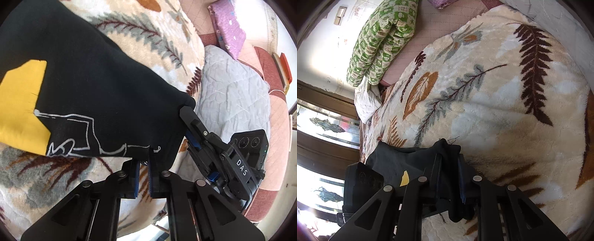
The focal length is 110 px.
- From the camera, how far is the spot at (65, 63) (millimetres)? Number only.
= 64
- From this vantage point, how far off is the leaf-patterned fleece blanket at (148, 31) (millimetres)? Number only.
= 134
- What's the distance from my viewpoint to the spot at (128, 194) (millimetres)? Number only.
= 64
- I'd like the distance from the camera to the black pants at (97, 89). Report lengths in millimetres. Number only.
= 88
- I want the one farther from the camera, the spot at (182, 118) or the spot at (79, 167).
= spot at (182, 118)
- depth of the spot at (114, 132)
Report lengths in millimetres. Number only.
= 109
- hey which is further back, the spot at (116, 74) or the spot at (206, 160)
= spot at (206, 160)
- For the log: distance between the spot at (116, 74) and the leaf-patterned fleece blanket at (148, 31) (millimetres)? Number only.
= 106
